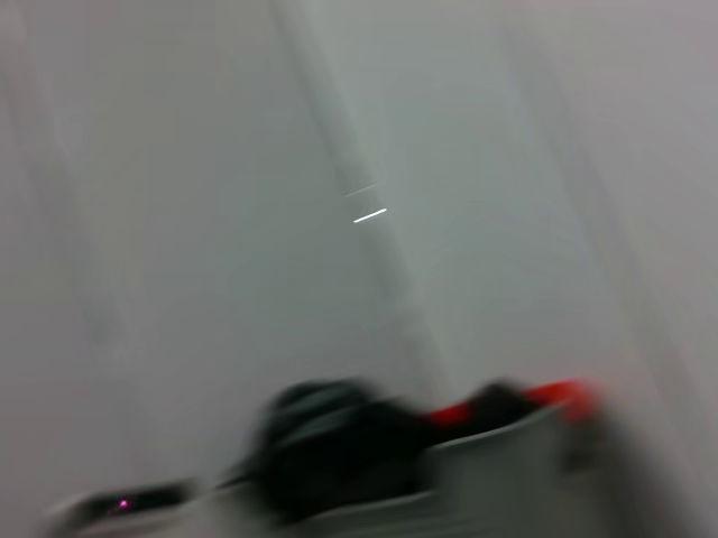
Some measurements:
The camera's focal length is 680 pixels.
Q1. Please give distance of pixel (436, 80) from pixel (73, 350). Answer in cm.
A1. 50.4 centimetres

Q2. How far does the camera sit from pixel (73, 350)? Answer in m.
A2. 0.783 metres

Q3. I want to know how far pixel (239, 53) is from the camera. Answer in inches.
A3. 29.1 inches

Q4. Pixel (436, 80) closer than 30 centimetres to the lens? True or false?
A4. false

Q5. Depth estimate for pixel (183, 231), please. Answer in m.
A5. 0.766 metres

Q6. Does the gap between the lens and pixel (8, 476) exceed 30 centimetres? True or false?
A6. true

